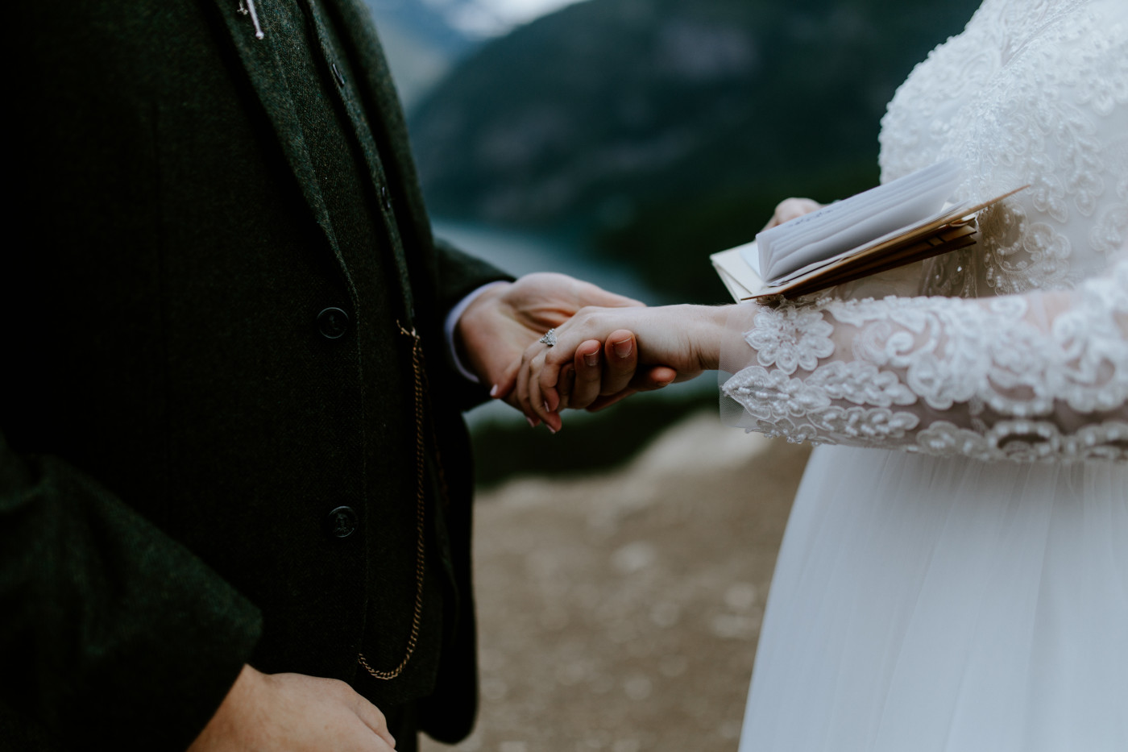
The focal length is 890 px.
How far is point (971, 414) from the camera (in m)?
0.449
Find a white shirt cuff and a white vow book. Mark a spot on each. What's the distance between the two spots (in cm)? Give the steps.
White shirt cuff: pixel (454, 323), depth ~ 69.1 cm
White vow book: pixel (854, 237), depth ~ 49.6 cm
Offset across the image ~ 25.1 cm
Depth offset = 69.1 - 49.6 = 19.5 cm
Total distance = sqrt(offset across the image**2 + depth offset**2) = sqrt(25.1**2 + 19.5**2) = 31.8 cm
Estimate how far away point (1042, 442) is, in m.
0.446
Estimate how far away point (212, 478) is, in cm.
47.7
